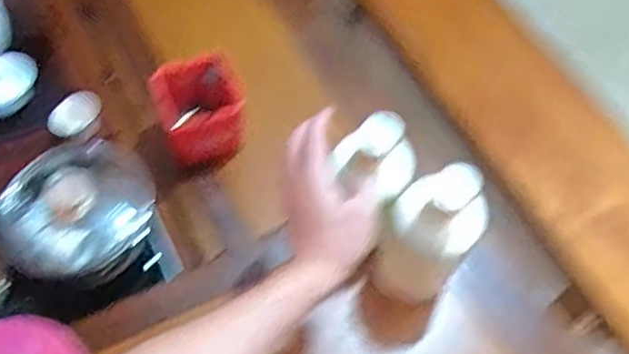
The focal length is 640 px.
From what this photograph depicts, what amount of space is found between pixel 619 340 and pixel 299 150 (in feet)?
2.608

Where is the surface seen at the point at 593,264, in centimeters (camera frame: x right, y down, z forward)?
(46.7, 14.7, 115.0)

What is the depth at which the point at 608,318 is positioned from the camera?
3.693 ft

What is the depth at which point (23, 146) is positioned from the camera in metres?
0.861

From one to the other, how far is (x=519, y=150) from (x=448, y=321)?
2.116 feet

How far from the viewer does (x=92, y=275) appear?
723 mm

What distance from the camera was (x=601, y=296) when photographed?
1135 mm

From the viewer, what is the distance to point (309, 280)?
0.513 meters

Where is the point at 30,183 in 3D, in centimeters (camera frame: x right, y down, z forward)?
(-33.3, 0.8, 71.2)

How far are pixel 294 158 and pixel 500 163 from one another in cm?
81.8

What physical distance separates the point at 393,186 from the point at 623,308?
664 millimetres

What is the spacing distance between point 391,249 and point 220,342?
13.37 inches

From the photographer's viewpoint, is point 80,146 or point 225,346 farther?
point 80,146

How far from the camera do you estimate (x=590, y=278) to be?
114.8cm

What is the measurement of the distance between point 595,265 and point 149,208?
31.16 inches

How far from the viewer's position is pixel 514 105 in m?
1.342

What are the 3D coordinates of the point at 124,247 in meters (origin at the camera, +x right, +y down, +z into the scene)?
(-0.228, 0.085, 0.744)

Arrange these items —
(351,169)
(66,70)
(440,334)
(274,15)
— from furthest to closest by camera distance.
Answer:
(274,15) > (66,70) > (440,334) > (351,169)

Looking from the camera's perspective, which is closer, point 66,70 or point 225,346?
point 225,346

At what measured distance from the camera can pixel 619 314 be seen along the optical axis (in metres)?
1.118

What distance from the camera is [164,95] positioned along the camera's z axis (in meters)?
0.753

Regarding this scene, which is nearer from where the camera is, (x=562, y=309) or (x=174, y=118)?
(x=174, y=118)

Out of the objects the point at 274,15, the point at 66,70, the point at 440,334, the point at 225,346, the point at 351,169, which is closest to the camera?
the point at 225,346
